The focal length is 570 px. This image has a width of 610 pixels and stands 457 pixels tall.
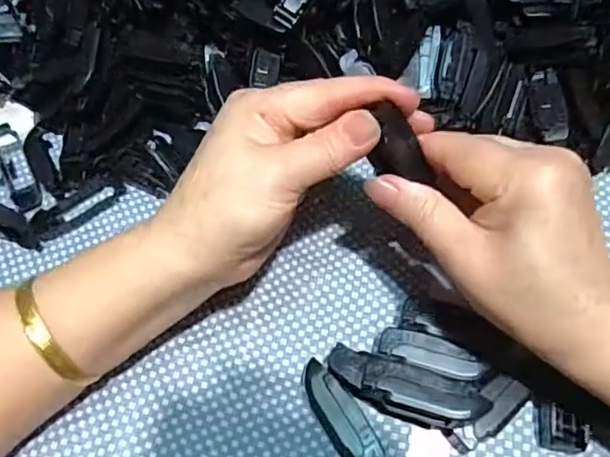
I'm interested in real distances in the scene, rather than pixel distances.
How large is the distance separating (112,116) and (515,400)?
265 millimetres

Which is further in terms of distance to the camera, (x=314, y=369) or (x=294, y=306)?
(x=294, y=306)

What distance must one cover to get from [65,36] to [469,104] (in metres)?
0.243

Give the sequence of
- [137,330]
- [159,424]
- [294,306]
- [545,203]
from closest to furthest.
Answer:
1. [545,203]
2. [137,330]
3. [159,424]
4. [294,306]

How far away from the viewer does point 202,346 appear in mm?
300

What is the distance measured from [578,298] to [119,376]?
0.216 m

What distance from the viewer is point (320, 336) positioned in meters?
0.303

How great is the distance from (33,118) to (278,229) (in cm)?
22.0

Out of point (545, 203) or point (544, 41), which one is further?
point (544, 41)

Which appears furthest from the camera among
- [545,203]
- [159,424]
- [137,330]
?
[159,424]

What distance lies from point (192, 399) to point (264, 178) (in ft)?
0.417

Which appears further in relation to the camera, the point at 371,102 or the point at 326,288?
the point at 326,288

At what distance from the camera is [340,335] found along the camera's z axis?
11.89 inches

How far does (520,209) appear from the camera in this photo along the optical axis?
21.7 cm

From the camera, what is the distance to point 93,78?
32.9cm

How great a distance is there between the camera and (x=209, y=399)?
0.943 ft

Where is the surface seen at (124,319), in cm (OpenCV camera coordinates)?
(-7.5, 3.8, 23.8)

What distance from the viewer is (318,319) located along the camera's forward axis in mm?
308

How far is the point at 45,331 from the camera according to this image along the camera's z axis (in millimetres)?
239

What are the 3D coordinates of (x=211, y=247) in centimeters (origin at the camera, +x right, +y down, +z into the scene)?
(-3.7, 0.7, 22.8)

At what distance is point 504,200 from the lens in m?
0.221

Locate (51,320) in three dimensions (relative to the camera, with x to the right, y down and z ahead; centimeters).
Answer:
(-10.6, 3.8, 23.8)

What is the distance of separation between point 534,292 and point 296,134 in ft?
0.368
